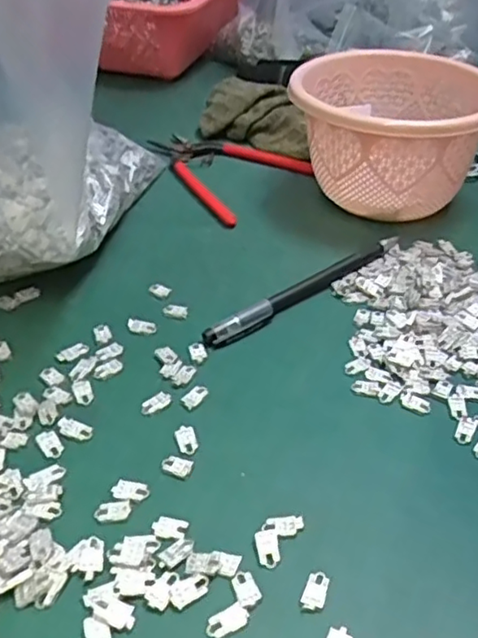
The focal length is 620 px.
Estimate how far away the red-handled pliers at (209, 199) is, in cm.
50.5
